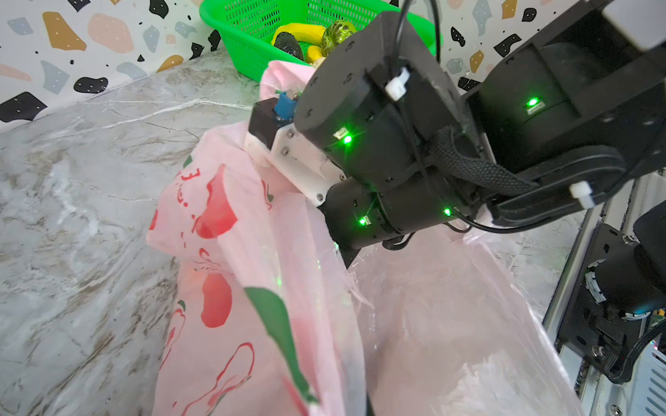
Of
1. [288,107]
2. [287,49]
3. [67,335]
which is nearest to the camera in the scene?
[288,107]

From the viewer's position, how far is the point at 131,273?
0.303 metres

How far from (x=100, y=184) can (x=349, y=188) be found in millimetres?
353

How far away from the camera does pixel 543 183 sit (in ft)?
0.378

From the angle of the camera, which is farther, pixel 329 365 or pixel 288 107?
pixel 288 107

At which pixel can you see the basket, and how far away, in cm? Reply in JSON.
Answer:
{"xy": [255, 9], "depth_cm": 53.2}

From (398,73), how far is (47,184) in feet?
1.518

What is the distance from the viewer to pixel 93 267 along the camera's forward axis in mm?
304

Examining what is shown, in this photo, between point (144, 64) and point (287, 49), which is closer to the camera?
point (287, 49)

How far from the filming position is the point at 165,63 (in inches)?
21.38

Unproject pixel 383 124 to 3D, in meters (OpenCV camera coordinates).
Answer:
(0.024, -0.036, 0.125)

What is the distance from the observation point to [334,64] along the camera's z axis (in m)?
0.138

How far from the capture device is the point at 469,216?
0.516ft

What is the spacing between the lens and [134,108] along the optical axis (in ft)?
1.463

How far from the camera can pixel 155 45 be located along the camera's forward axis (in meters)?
0.517

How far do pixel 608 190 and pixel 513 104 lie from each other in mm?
54

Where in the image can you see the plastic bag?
[255,255]

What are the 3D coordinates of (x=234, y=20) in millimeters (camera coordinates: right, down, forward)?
(-179, -318, 504)
